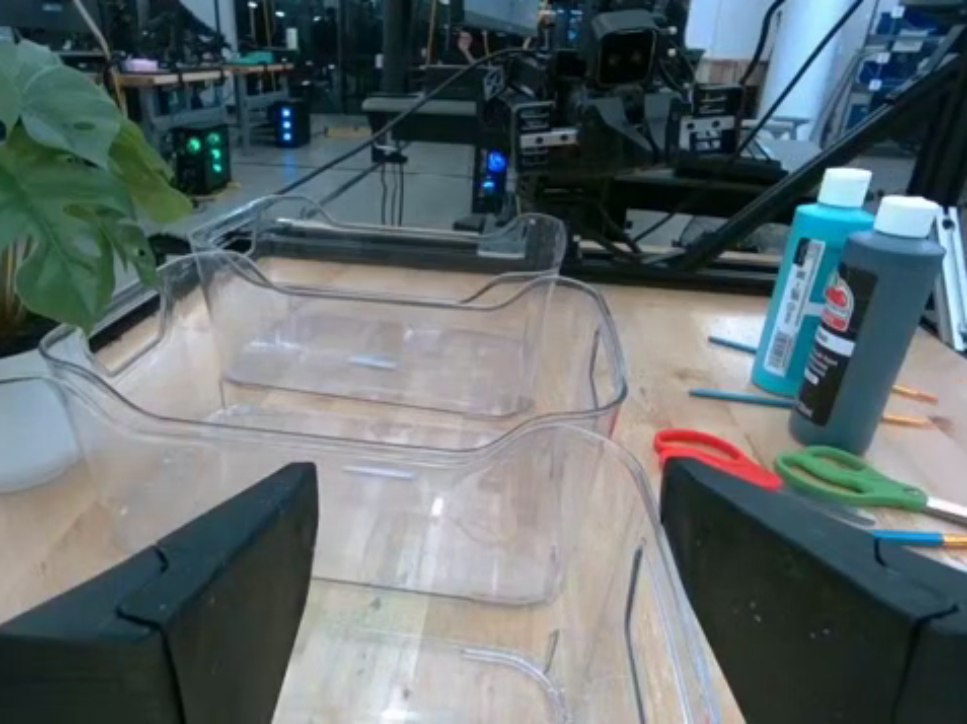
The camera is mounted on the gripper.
Q1. Estimate the left/right move needed to align the gripper with the dark bottle seen at 880,284.
A1. right 25.0 centimeters

Q2. How far in the gripper's pointing direction does the dark bottle seen at 880,284 lie beyond the fingertips?
A2. 27.1 centimeters

Q3. The plant seen at 3,215 within 10 centimeters of the fingers' ends? Yes or no?
A3. no

Q4. What forward advance puts the fingertips level with the light blue bottle seen at 828,220?
A4. 34.7 centimeters

Q5. can u tell if the light blue bottle seen at 828,220 is left or right of gripper
A5. right

